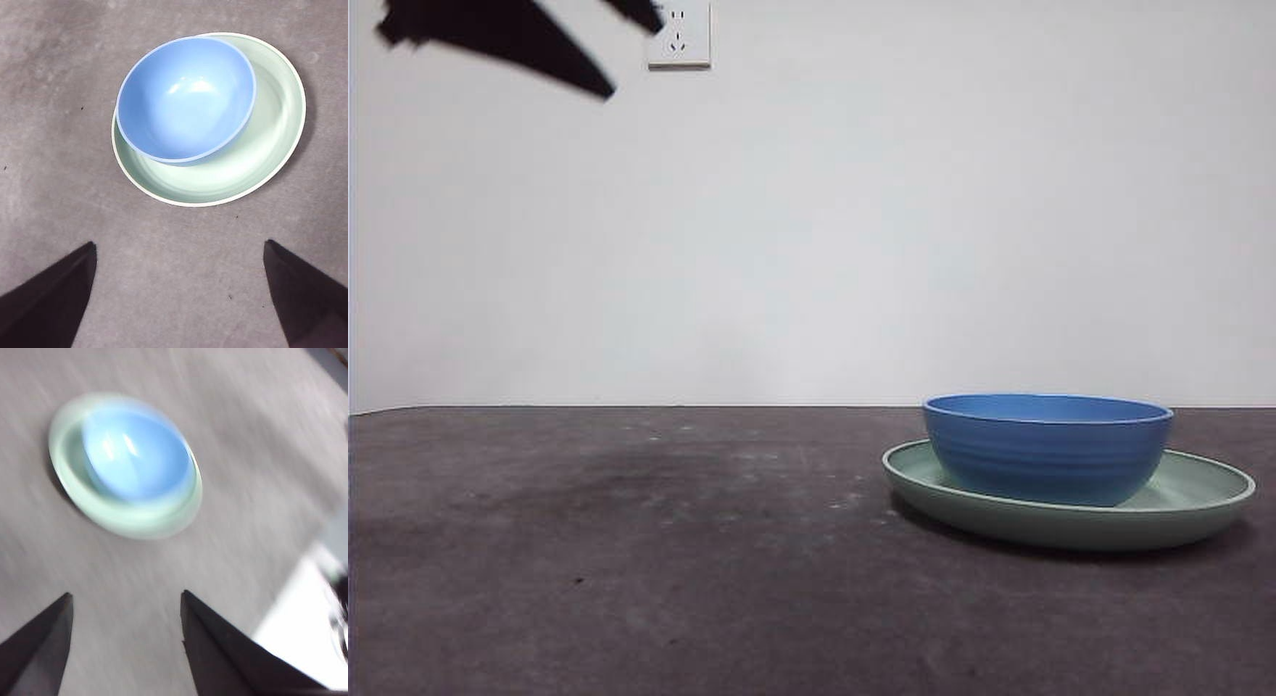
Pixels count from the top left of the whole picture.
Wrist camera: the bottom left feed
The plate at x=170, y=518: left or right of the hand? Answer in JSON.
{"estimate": "right"}
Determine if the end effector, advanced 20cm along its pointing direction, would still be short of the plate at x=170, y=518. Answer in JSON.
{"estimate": true}
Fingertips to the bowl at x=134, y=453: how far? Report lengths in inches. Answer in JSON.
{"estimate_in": 13.8}
